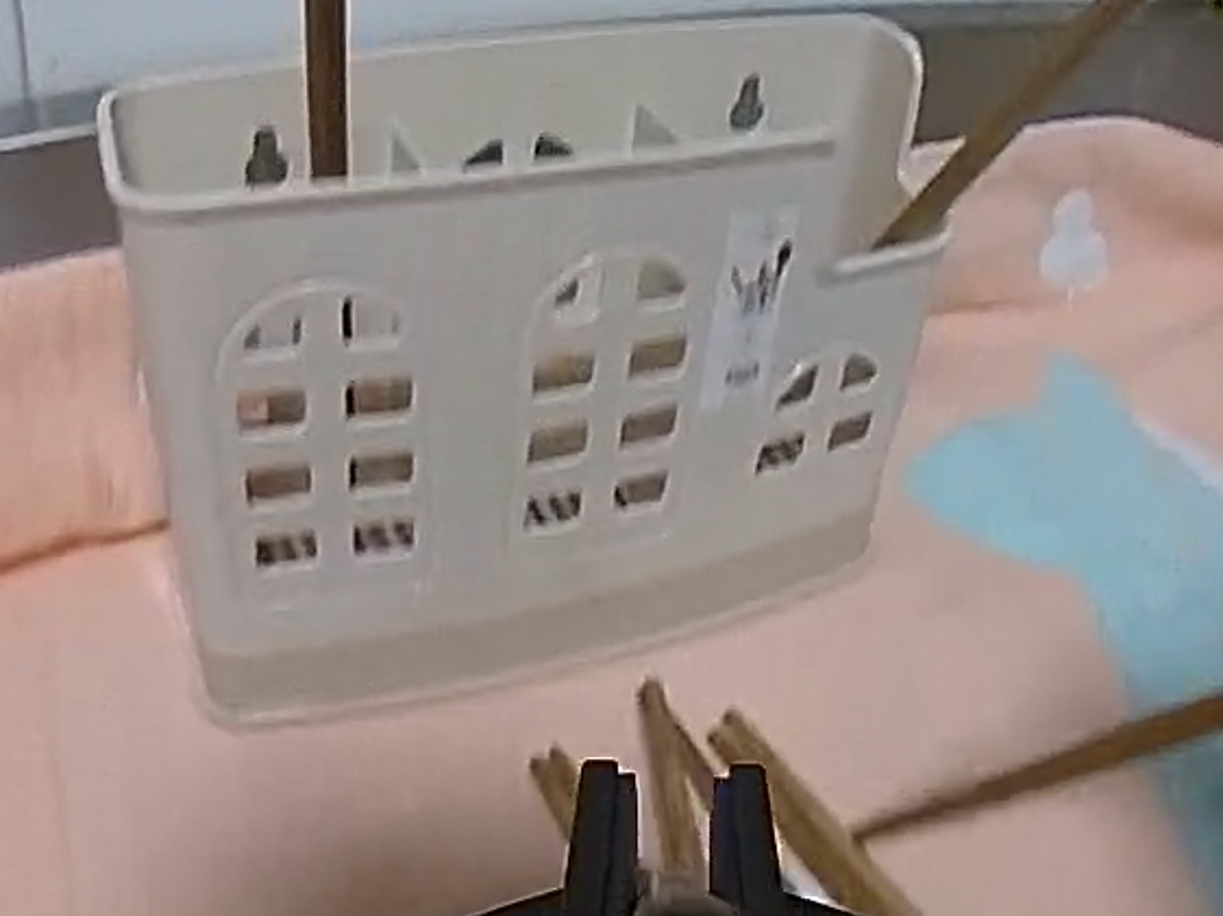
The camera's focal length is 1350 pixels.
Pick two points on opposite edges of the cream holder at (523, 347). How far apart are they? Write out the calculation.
True span: about 15.3 cm
Opposite edges: (502, 40), (590, 659)
Span in pixels = sqrt((590 - 502)^2 + (659 - 40)^2) = 625 px
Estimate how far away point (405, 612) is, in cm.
30.8
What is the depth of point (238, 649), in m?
0.30
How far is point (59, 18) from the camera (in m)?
0.31
